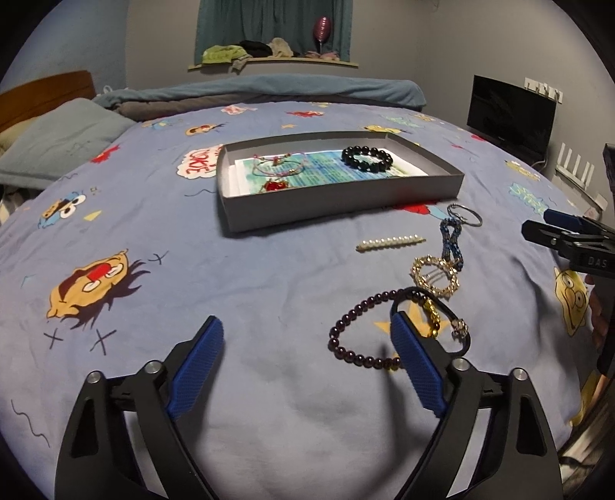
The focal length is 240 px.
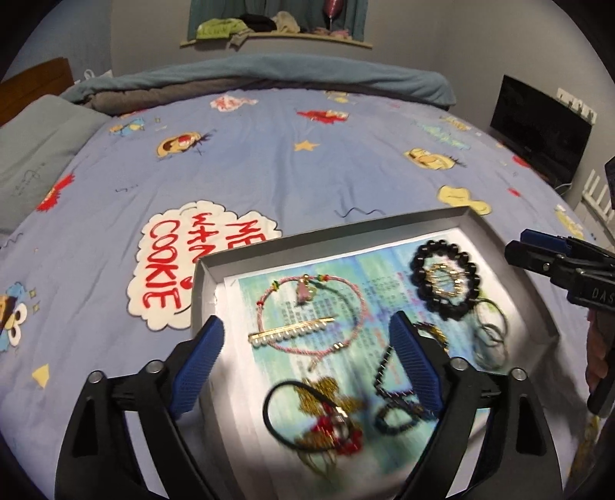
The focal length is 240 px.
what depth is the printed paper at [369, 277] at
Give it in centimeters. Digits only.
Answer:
20.2
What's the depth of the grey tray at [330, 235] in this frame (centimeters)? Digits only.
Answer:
19.6
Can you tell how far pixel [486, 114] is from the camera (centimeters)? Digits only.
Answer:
113.4
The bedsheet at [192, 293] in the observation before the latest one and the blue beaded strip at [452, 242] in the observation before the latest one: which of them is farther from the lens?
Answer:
blue beaded strip
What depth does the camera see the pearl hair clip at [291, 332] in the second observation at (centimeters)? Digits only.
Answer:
16.5
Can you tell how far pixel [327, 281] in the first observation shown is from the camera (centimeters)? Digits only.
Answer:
16.2
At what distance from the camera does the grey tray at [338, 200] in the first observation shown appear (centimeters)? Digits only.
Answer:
21.5
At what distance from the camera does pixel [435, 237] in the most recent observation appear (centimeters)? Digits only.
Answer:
23.4
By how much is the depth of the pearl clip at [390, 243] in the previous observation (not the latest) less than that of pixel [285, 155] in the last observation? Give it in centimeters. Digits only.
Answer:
16.3
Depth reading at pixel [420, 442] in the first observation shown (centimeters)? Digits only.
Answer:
8.0
